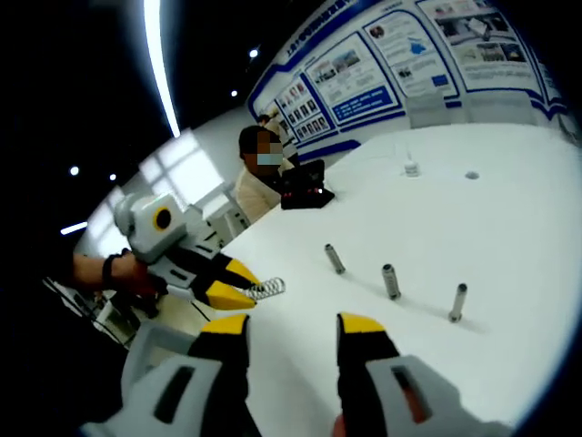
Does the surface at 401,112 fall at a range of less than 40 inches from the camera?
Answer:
no
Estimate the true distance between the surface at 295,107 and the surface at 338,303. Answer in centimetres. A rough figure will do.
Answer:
352 centimetres
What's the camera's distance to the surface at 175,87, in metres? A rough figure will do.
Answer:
2.14 metres
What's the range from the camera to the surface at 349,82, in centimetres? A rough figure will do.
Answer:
187 centimetres
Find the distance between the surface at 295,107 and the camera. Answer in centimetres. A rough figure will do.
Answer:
298 centimetres
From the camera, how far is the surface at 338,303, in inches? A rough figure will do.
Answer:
10 inches
